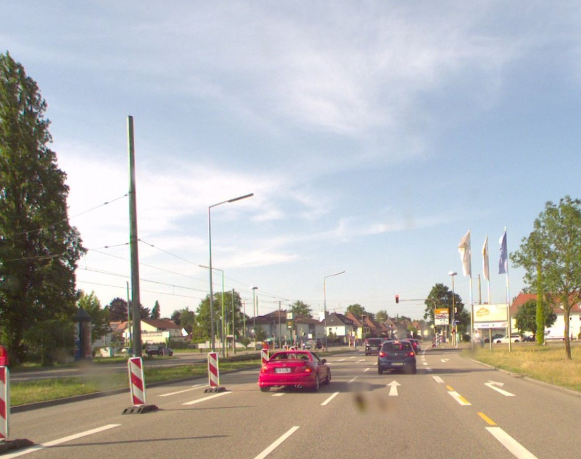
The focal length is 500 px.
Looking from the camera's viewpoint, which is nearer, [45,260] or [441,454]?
[441,454]

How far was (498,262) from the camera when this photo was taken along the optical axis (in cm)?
4252

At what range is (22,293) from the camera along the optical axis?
56099 mm

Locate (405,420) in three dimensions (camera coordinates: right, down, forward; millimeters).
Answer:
(2119, 3431, 8611)

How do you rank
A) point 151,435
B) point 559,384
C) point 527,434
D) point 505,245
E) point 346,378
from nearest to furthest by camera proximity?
point 527,434
point 151,435
point 559,384
point 346,378
point 505,245

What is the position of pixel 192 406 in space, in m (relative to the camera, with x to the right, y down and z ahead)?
(-2.24, 4.05, 11.60)

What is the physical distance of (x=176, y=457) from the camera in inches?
251

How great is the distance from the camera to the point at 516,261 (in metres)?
29.1

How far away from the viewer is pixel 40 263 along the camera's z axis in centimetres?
5450

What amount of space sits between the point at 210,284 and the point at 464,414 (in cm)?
1931

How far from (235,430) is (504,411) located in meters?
5.35

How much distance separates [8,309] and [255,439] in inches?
2002

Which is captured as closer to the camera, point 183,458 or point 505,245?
point 183,458

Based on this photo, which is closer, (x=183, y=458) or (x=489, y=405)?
(x=183, y=458)

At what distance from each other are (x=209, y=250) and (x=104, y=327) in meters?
63.3

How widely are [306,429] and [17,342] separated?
5146 centimetres

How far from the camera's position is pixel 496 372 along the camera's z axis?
2000 cm

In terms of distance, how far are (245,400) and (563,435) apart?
803 centimetres

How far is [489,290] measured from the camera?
45.1m

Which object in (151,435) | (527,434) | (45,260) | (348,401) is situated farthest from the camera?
(45,260)

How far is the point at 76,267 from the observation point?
58.1 m

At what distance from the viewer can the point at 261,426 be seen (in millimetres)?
8538

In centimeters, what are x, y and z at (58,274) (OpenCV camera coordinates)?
(-2252, 482, 5463)
